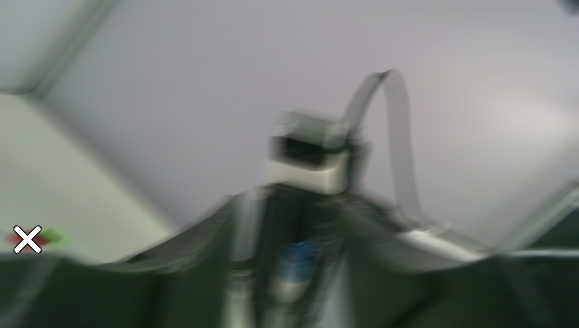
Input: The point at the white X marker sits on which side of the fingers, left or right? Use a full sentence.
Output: To center on the point at the white X marker, the arm must translate left.
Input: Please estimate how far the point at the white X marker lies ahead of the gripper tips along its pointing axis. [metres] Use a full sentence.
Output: For the fingertips to be even with the point at the white X marker, the arm must advance 0.09 meters.
